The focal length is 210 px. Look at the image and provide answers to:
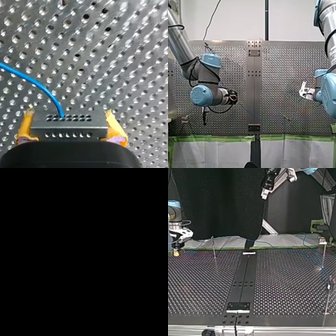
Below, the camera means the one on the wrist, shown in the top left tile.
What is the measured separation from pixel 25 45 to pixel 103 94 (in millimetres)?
117

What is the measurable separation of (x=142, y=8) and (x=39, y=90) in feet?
0.499

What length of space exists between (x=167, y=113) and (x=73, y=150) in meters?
0.248

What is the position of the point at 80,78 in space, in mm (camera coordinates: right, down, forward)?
(-4, -7, 263)

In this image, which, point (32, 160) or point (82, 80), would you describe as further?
point (82, 80)

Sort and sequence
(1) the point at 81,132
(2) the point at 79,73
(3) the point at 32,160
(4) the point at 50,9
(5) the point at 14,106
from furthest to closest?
(5) the point at 14,106 > (2) the point at 79,73 > (4) the point at 50,9 > (1) the point at 81,132 > (3) the point at 32,160

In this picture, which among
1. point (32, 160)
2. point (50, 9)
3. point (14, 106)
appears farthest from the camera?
point (14, 106)

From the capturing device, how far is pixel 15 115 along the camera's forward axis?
11.40 inches

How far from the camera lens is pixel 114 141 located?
116mm

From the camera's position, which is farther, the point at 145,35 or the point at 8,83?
the point at 8,83

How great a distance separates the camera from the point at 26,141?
111 millimetres

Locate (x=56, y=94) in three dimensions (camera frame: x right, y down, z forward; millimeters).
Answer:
(-36, 13, 275)

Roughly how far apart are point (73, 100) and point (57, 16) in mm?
111

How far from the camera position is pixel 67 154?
0.253ft

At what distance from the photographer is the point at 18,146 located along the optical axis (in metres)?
0.082

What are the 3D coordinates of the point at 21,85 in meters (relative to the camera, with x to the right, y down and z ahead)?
(-0.081, 0.001, 0.268)

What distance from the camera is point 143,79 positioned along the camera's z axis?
10.58 inches

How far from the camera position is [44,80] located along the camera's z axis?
10.33 inches

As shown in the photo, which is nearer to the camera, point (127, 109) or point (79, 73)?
point (79, 73)

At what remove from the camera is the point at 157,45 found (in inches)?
9.73

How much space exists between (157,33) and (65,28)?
3.91 inches

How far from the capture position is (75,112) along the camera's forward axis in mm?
125
